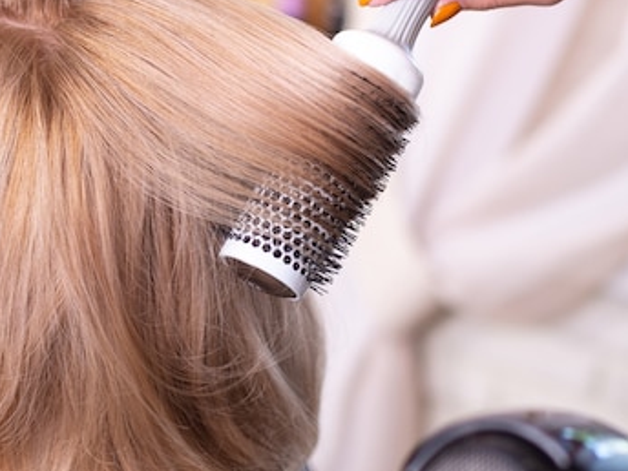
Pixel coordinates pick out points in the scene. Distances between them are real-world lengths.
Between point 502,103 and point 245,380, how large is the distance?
93 cm

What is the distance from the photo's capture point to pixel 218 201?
0.80 meters

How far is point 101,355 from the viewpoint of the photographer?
0.83 metres

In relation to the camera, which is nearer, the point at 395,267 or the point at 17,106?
the point at 17,106

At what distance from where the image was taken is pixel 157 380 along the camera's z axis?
86 cm

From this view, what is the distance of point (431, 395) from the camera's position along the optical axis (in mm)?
1989

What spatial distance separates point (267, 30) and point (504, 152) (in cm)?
98

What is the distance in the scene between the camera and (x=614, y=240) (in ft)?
5.69

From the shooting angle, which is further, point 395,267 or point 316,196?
point 395,267

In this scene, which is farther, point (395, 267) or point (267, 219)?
point (395, 267)

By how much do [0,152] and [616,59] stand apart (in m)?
1.07

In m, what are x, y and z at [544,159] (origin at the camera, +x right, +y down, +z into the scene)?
(0.28, -0.09, 1.74)

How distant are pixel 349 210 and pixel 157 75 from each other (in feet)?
0.45

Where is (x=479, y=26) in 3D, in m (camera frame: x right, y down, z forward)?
(0.20, -0.25, 1.68)

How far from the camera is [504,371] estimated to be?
1.92m

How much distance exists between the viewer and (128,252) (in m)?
0.82

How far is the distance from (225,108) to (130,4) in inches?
3.9

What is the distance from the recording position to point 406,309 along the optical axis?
1.84 m

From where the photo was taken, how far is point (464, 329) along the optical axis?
6.36 ft

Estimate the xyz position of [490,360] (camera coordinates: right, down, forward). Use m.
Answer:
(0.24, 0.17, 1.93)

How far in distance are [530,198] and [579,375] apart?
0.25 metres
